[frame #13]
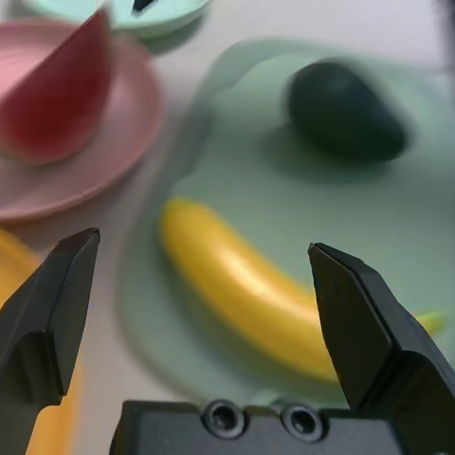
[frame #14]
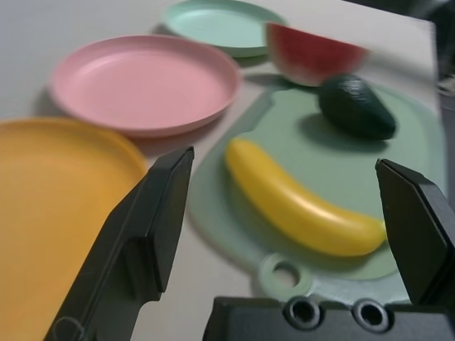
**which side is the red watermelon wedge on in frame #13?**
Left.

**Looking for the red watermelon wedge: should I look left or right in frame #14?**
Right.

